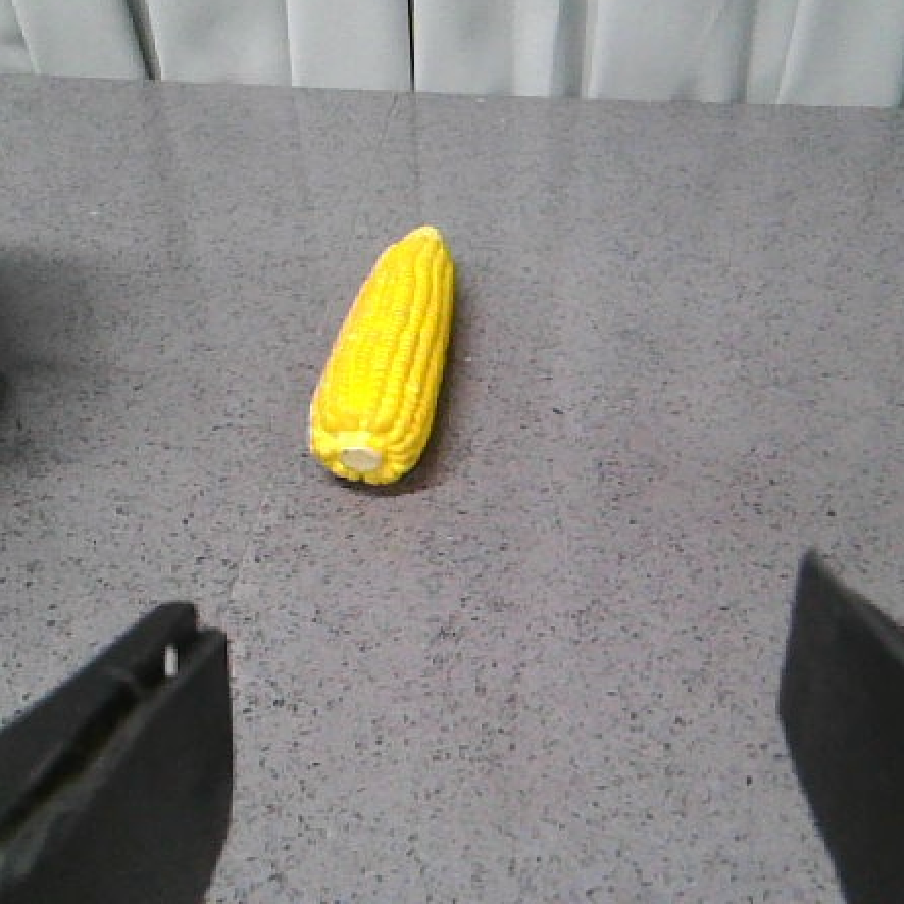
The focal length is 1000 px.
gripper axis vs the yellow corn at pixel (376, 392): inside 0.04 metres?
No

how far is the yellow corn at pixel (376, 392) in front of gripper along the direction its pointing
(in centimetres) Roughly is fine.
Roughly 28 centimetres.

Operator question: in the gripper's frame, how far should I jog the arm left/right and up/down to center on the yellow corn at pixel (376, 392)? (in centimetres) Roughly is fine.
5 centimetres to the left, 7 centimetres down.

